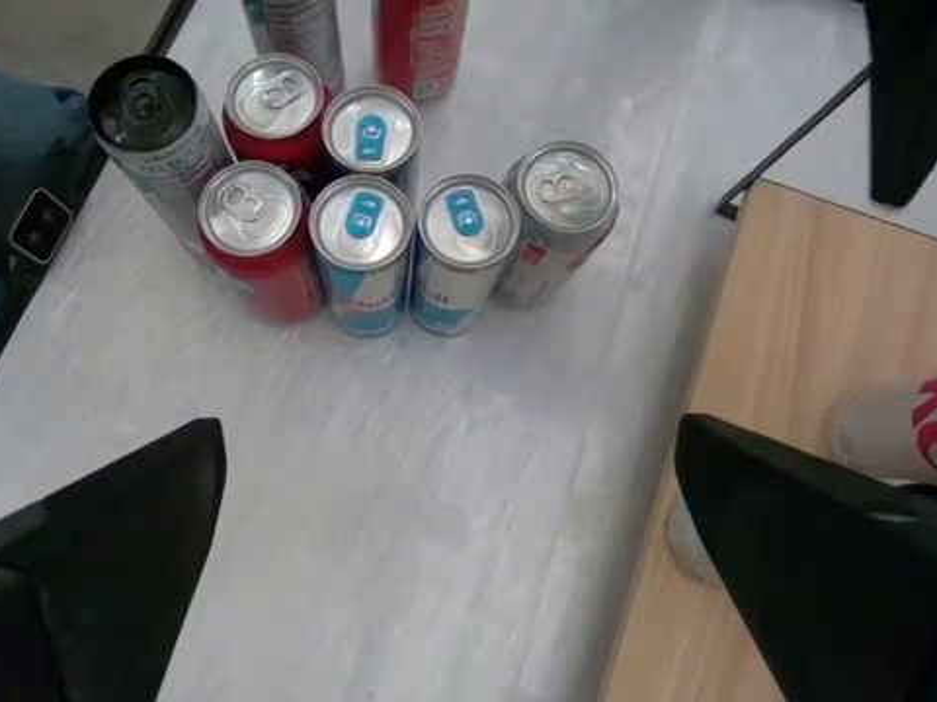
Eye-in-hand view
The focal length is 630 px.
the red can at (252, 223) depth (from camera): 33 centimetres
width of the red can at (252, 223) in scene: 5 centimetres
